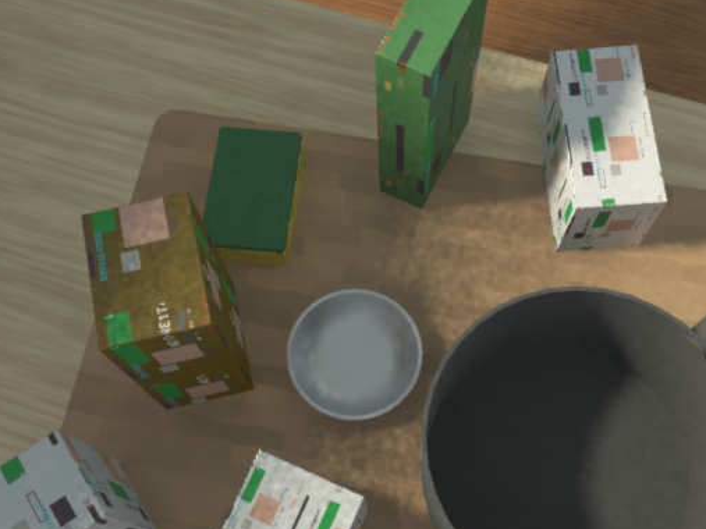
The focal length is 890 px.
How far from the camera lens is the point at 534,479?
25.14 inches

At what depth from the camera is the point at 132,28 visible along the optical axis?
80.2 cm

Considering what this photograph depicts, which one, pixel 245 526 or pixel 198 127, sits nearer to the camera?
pixel 245 526

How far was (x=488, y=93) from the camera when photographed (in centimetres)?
76.2

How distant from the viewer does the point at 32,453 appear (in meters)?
0.539

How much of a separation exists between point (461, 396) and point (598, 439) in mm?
103

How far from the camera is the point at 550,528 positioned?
62.6 centimetres

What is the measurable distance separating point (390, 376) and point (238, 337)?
11.8 cm

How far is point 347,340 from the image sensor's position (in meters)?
0.683

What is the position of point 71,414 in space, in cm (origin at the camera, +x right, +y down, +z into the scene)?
(-21.5, 11.4, 67.5)

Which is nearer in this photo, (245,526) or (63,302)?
(245,526)

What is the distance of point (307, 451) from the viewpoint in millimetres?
657

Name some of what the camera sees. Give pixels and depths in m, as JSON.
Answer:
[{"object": "pot", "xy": [607, 433], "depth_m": 0.648}, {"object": "sponge", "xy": [254, 194], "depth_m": 0.700}, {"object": "box", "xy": [429, 73], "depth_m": 0.546}]

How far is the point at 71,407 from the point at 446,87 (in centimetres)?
36.7

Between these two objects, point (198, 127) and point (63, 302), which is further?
point (198, 127)

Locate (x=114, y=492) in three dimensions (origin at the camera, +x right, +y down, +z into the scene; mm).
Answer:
(-159, 152, 586)

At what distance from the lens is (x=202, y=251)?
555 mm

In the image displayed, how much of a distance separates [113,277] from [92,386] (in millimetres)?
180
